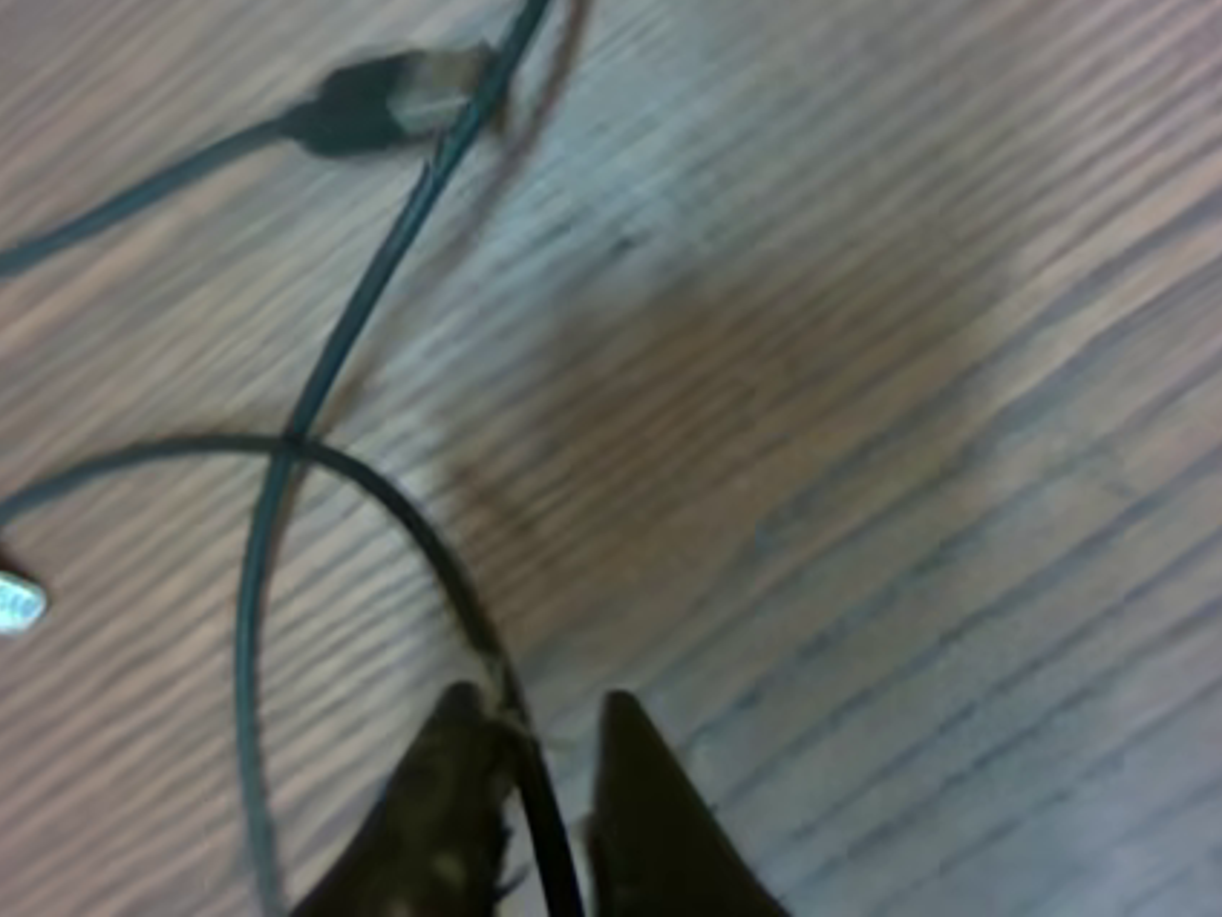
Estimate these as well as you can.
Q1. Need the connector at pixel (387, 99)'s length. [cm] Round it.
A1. 3cm.

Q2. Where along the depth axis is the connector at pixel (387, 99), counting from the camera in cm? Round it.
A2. 15cm.

